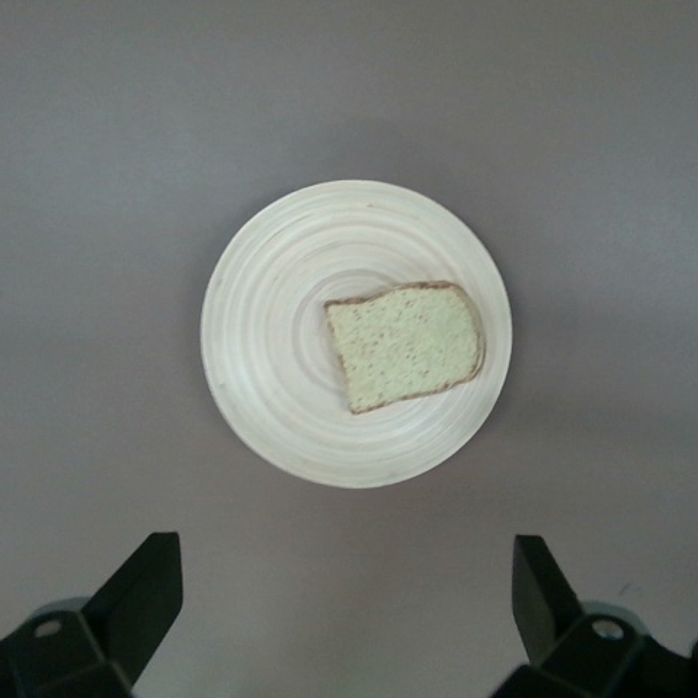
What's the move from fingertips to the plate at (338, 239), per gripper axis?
35 mm left, 142 mm up, 408 mm forward.
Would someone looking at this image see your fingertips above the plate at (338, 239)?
No.
